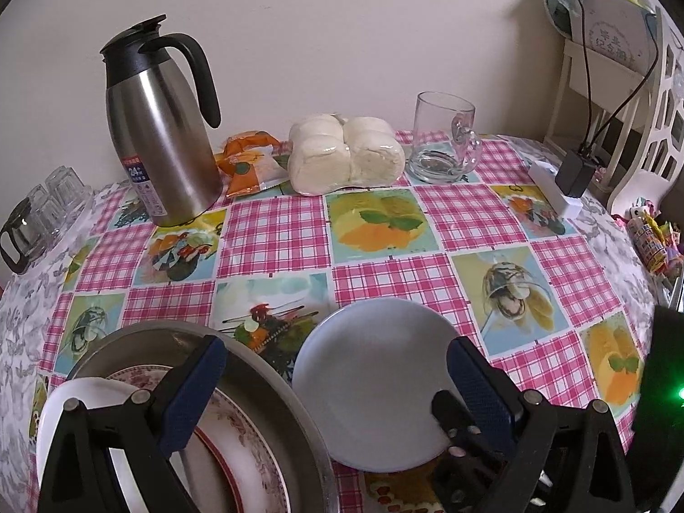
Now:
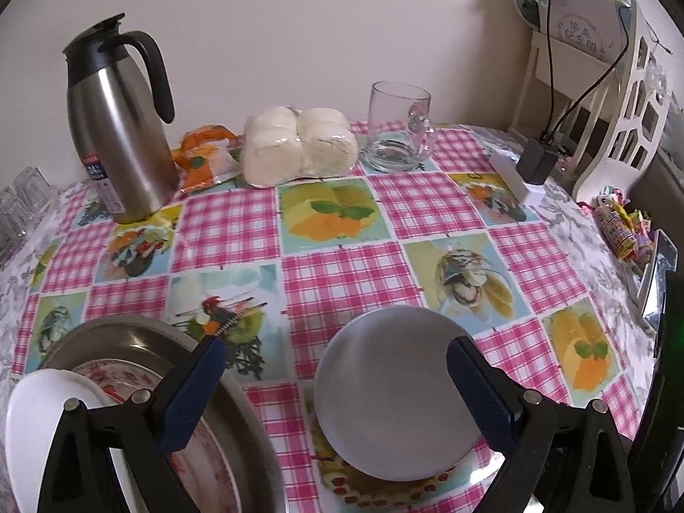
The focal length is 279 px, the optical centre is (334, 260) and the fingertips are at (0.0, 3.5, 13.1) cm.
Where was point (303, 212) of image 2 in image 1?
[352, 221]
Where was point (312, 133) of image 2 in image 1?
[361, 143]
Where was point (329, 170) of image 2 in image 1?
[376, 179]
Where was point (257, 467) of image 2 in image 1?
[304, 476]
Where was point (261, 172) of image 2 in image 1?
[309, 180]
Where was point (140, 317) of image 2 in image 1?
[183, 323]
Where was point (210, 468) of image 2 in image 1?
[260, 478]
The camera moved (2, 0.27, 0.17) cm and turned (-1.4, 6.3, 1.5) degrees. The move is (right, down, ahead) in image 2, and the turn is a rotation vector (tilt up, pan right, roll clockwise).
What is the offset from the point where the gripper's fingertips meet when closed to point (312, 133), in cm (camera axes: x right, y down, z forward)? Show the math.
Match in image 1: (361, 143)
Lens distortion: too large to triangulate
Depth ~ 30.7 cm
Right of the camera ~ -2.5 cm
Down from the camera ~ -15.1 cm
Offset = (right, down, depth) - fingertips = (-2.5, -15.1, 30.7) - (0.0, 3.5, 13.1) = (-2.5, -18.6, 17.6) cm
Would the fingertips close on that exact spot? no
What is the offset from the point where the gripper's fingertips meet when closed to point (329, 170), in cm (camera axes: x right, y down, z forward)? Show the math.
Match in image 1: (376, 179)
Lens distortion: too large to triangulate
Depth ~ 34.4 cm
Right of the camera ~ -0.6 cm
Down from the camera ~ -11.6 cm
Offset = (right, down, depth) - fingertips = (-0.6, -11.6, 34.4) - (0.0, 3.5, 13.1) = (-0.6, -15.1, 21.3) cm
Would the fingertips close on that exact spot? no
